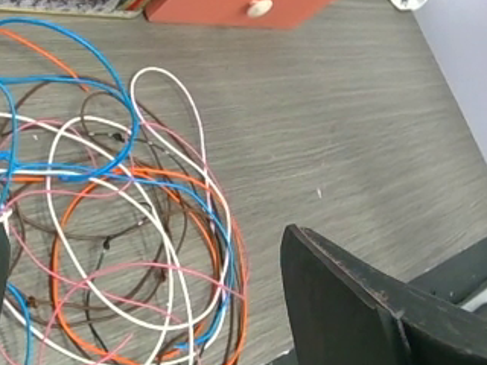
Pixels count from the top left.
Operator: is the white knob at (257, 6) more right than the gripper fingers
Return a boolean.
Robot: True
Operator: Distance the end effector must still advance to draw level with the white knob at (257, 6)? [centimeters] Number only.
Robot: 31.5
